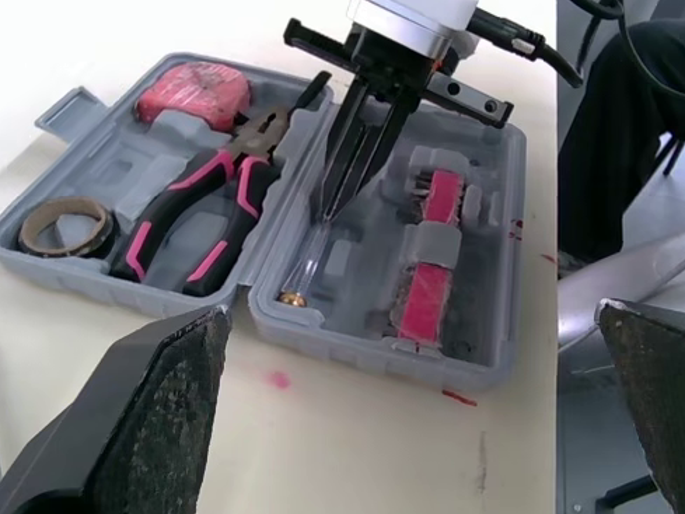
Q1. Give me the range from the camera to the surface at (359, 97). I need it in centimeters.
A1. 26.9 cm

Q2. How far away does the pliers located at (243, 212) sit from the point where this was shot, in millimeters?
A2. 278 mm

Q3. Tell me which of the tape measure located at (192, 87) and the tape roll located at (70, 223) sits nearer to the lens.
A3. The tape roll

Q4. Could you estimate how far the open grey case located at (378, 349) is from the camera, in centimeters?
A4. 22.8 cm

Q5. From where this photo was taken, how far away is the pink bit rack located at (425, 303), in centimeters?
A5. 25.0 cm

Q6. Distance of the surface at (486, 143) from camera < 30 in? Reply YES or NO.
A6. YES

